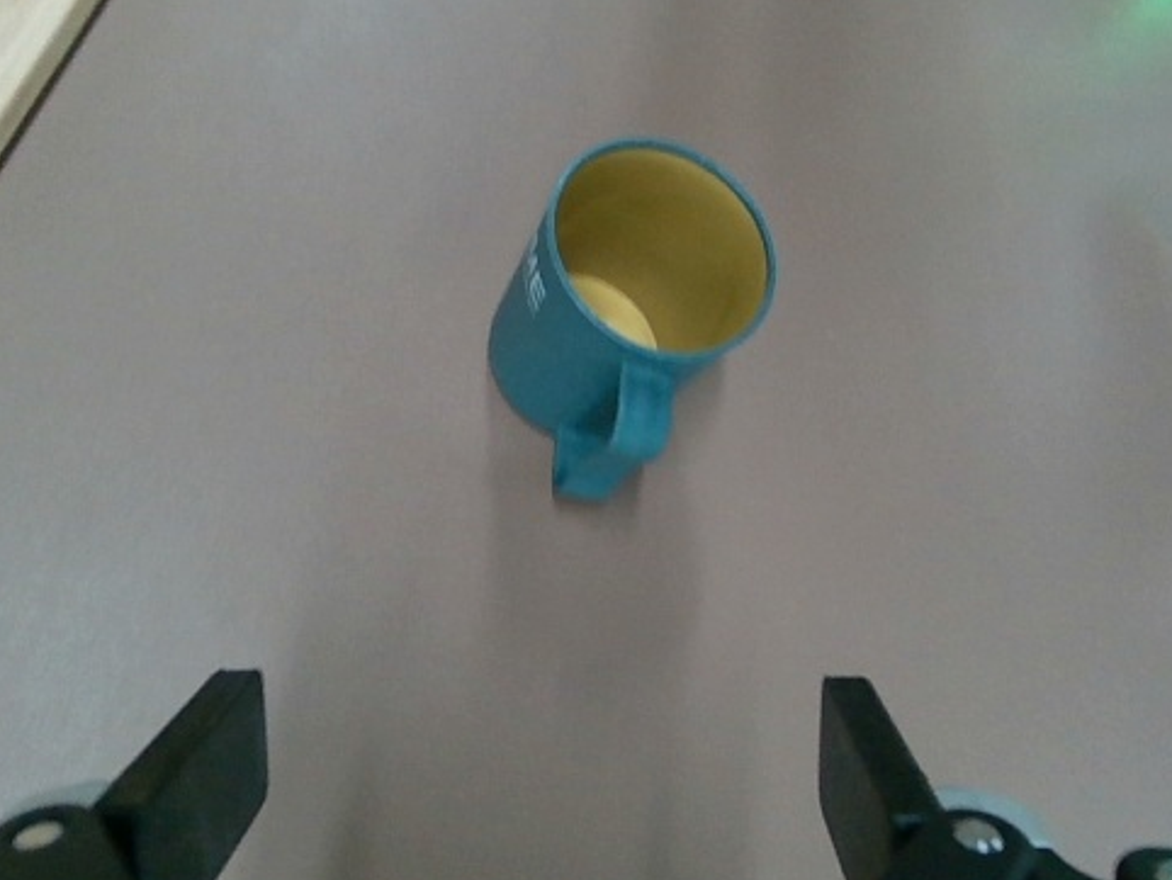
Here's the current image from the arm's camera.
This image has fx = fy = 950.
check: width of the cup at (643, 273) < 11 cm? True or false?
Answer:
true
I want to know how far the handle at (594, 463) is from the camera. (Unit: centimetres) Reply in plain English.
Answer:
The depth of the handle at (594, 463) is 32.8 cm.
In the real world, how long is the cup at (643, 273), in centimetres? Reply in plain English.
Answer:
Measured along its longest side, the cup at (643, 273) is about 11.7 cm.
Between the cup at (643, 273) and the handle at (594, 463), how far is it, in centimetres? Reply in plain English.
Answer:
The vector from the handle at (594, 463) to the cup at (643, 273) has a length of 8.8 cm.
